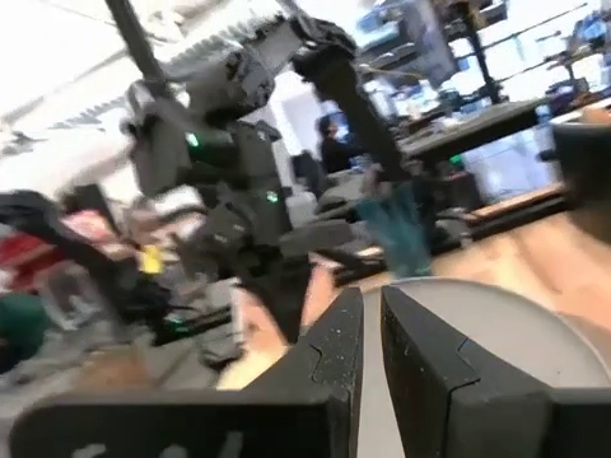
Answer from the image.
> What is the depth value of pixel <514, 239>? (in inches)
25.6 inches
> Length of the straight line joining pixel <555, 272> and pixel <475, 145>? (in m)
0.706 meters
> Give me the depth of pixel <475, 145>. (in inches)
44.3 inches
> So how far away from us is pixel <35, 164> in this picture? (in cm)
456.7 centimeters
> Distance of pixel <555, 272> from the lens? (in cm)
50.1 centimeters
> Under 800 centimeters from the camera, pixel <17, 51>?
yes
